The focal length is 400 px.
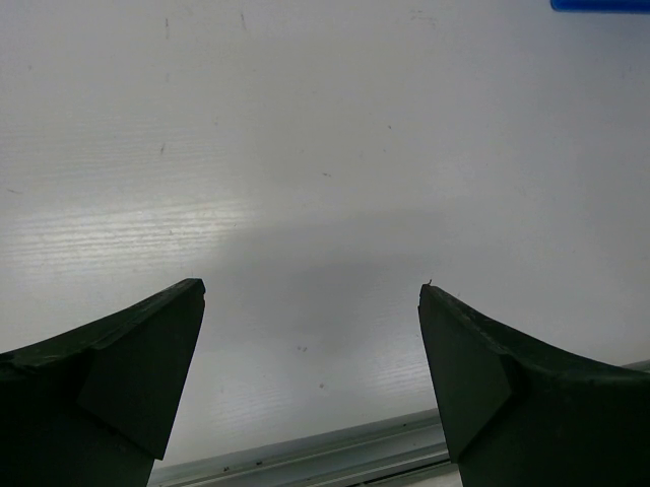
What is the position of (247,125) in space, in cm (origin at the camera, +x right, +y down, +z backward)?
(-6.8, -10.6, -34.7)

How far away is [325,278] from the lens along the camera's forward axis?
1.198 feet

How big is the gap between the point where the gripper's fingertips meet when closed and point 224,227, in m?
0.213

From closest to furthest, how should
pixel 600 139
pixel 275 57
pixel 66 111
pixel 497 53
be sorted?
1. pixel 66 111
2. pixel 275 57
3. pixel 497 53
4. pixel 600 139

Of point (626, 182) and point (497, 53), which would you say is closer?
point (497, 53)

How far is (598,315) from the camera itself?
43.5 centimetres

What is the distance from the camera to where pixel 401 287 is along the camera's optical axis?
1.254 feet

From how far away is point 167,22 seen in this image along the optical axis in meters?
0.331

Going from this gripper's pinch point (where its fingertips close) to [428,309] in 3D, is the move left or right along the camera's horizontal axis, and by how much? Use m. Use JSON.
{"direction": "right", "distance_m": 0.041}

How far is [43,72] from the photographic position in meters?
0.311

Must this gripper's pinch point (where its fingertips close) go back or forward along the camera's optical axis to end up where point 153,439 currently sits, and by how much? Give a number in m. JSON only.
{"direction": "back", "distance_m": 0.040}

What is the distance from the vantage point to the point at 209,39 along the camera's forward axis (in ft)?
1.112

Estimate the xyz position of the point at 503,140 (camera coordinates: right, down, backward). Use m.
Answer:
(0.182, -0.109, -0.404)

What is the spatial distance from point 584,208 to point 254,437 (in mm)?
411

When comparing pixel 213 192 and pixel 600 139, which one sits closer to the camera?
pixel 213 192

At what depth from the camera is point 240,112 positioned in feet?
1.134

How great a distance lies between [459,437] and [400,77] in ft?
1.144

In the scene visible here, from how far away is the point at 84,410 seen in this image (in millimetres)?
78

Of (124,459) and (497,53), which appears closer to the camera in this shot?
(124,459)

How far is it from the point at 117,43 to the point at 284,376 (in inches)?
12.45

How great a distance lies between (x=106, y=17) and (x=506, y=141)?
381 mm

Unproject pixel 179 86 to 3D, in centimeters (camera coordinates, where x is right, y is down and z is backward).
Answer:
(-12.3, -13.5, -33.4)

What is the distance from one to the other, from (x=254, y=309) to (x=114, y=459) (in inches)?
10.31

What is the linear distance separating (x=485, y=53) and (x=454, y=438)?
0.403m

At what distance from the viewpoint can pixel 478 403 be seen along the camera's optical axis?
91 millimetres

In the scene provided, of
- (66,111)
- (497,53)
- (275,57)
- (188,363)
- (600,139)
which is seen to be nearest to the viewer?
(188,363)

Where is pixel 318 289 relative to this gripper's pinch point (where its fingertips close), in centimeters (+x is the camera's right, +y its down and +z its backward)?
(0.0, 2.2, -21.4)
